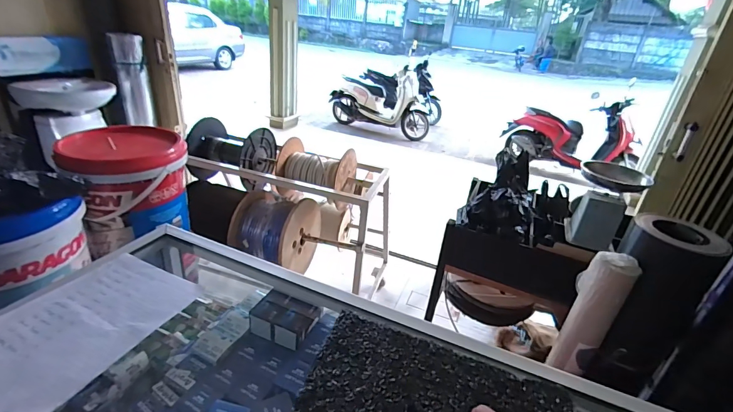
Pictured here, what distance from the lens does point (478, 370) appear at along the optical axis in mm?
482

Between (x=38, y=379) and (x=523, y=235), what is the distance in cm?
154.6

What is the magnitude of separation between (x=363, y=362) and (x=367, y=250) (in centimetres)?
189.3

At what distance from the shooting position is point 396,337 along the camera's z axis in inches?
20.46

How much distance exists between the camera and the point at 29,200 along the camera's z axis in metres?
0.768

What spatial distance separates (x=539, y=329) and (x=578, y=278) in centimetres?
90.8

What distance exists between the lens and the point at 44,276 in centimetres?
79.8

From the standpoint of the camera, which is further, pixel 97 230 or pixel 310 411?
pixel 97 230

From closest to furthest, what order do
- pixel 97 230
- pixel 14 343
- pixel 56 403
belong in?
pixel 56 403
pixel 14 343
pixel 97 230

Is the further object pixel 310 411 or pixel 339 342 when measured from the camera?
pixel 339 342

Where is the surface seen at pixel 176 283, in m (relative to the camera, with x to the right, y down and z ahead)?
(-0.303, 0.124, 0.581)

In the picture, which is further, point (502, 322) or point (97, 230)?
point (502, 322)

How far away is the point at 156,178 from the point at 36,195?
11.00 inches

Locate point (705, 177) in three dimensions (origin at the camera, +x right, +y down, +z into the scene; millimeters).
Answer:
(1751, -147, 1880)

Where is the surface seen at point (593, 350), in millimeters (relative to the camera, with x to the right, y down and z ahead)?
(748, 478, 1198)

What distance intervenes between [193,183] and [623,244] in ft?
5.621

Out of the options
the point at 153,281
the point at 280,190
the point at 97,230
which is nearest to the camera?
the point at 153,281

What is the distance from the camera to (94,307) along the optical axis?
1.711 ft

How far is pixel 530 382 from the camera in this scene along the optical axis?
0.470 m

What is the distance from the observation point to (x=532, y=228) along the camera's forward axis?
167.3 centimetres

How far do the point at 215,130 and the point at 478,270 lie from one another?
56.42 inches

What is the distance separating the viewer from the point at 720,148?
1.818m

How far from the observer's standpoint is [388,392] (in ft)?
1.445
